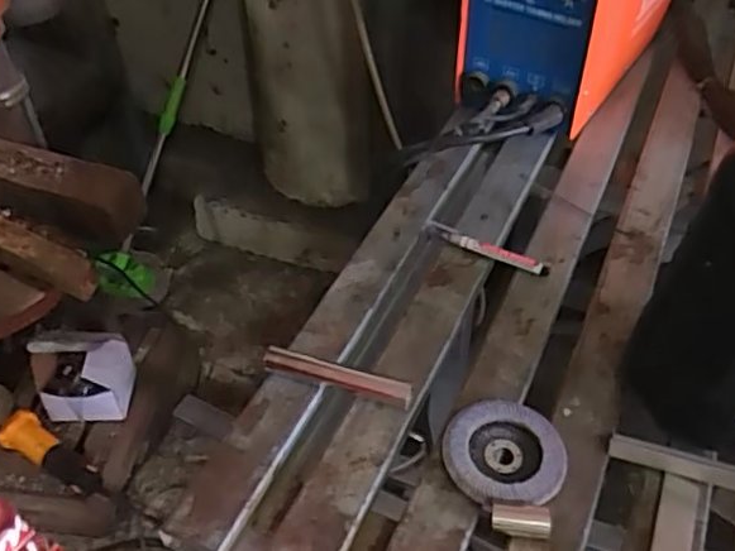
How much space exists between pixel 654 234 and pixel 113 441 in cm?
106.1

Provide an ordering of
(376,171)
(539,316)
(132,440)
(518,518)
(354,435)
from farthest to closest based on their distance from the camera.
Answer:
(376,171), (132,440), (539,316), (354,435), (518,518)

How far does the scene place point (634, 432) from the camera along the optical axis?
58.4 centimetres

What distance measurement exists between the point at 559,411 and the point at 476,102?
40.5cm

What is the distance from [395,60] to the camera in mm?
1179

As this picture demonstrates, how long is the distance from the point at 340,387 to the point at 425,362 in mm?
77

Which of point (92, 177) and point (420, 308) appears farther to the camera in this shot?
point (92, 177)

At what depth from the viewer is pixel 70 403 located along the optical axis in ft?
4.427

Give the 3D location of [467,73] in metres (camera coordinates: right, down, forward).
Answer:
(0.113, -0.228, 0.841)

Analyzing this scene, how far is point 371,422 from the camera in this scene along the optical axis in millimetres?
580

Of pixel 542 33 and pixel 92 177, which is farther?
pixel 92 177

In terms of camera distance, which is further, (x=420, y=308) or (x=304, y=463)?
(x=420, y=308)

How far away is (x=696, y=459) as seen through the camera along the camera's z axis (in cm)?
53.7

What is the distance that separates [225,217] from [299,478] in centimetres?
125.6

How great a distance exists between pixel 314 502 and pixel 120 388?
0.909 m

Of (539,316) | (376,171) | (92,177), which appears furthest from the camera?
(376,171)

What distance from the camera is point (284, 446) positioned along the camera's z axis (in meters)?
0.566

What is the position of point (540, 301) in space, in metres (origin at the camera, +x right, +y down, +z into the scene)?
(0.156, 0.023, 0.665)

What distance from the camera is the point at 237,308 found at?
171.4 cm

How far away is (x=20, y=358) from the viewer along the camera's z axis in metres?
1.339

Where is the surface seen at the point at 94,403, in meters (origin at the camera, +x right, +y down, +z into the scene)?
(-0.484, 0.228, 1.341)

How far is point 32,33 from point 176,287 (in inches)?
25.42

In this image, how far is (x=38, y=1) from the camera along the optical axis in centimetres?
109.5
